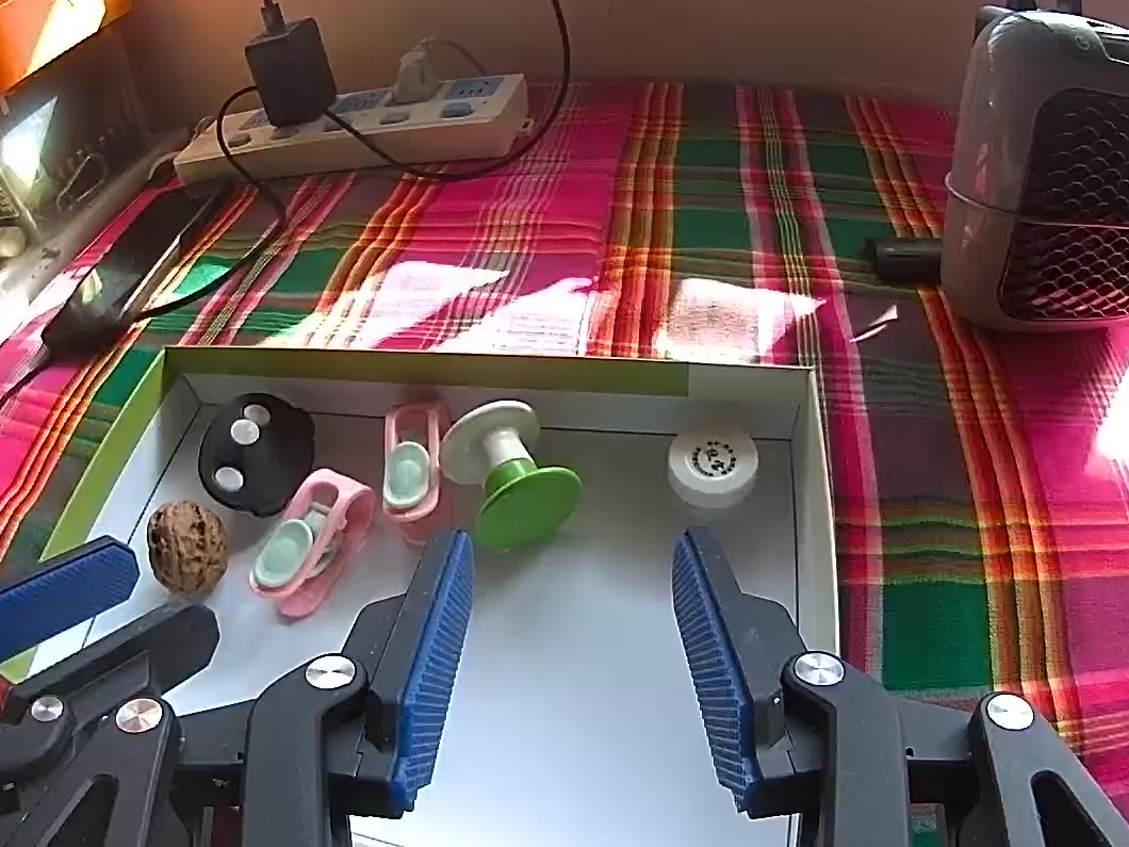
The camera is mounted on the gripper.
- Hey, quick question: would the white cap @ (709, 467) be too wide for the gripper if the fingers open to 55 millimeters? Reply YES or NO.
- NO.
- camera frame: the location of the small heater @ (1077, 135) relative to the walnut @ (183, 534), as left/right, up/down, forward/back distances? (in millimeters)
- Right: 297 millimeters; up: 133 millimeters; back: 16 millimeters.
- Where the pink clip @ (331, 515) currently is, that's where the white cap @ (709, 467) should go; what's the move in the camera's left/right, up/down and forward/back directions? (in millimeters)
- Left: 112 millimeters; down: 16 millimeters; forward: 1 millimeter.
